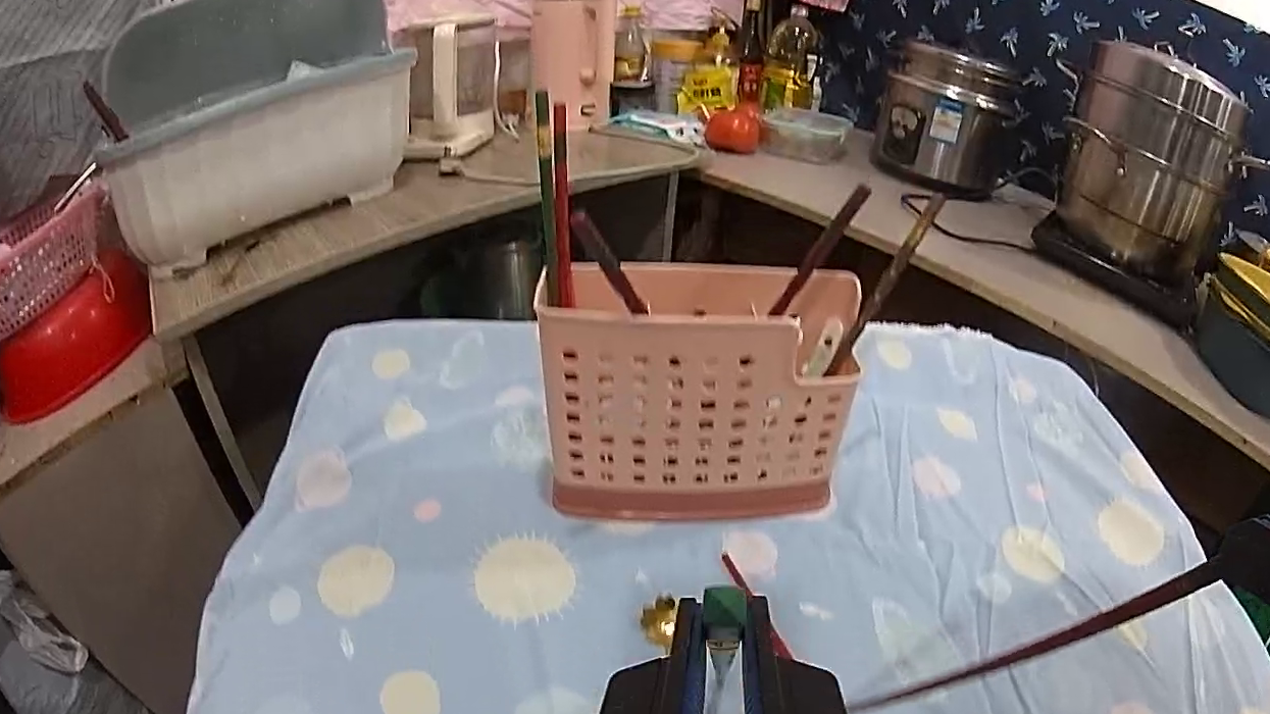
The distance separating the green chopstick at column 548, row 169 and the basket at column 678, row 413 is roughly 15.7 centimeters.
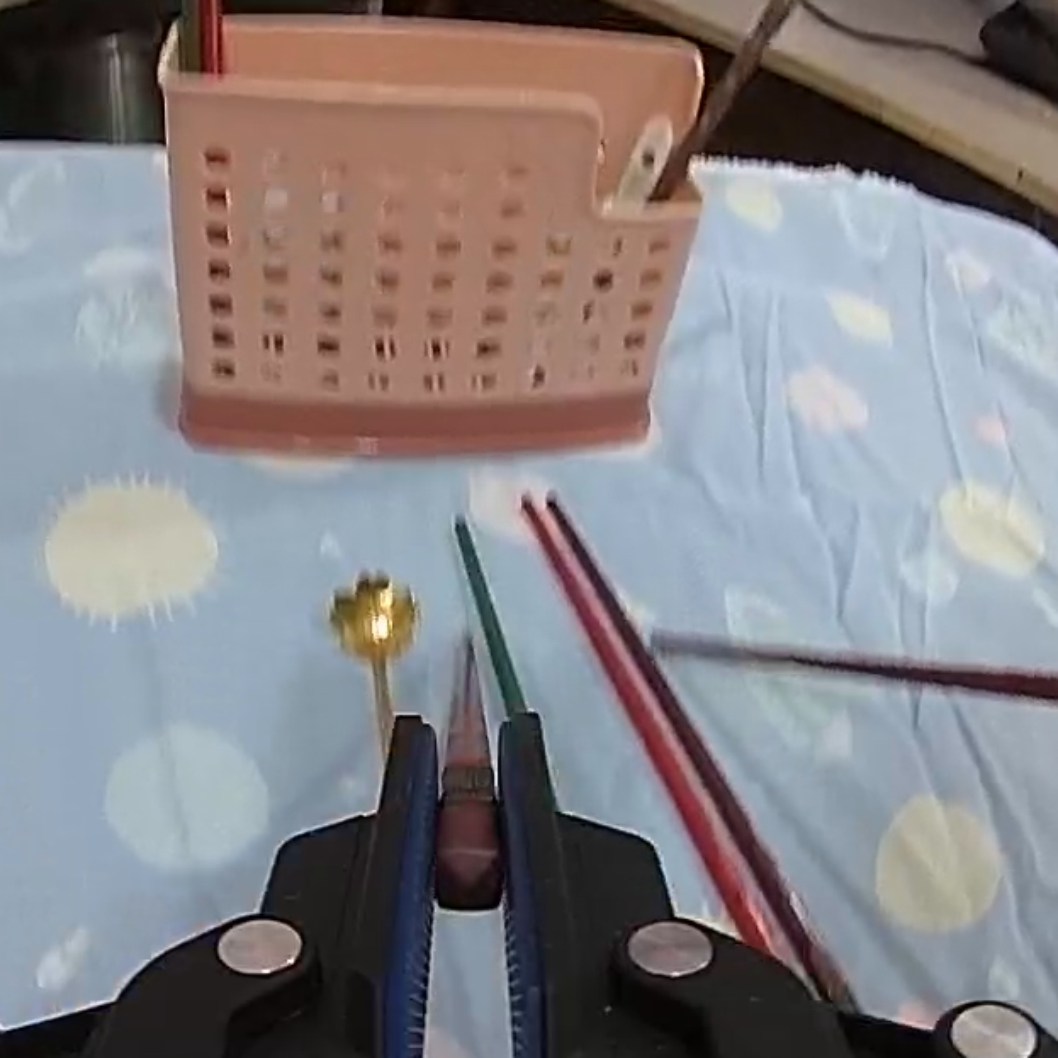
The distance separating the green chopstick at column 506, row 676 and the pink perforated utensil basket at column 411, row 262 is roughly 13.9 centimeters.
